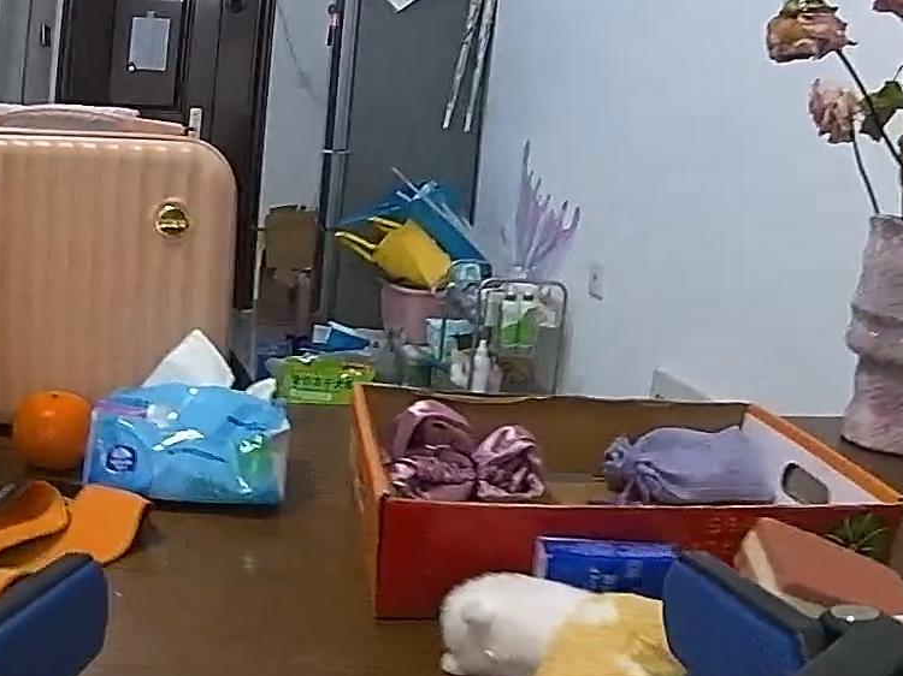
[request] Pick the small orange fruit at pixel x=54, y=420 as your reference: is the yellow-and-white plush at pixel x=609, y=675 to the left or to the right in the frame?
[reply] Right.
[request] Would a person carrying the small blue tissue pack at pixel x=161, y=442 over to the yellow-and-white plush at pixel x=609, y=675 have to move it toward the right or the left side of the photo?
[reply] Right.
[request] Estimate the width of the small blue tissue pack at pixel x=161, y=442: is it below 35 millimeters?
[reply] No.
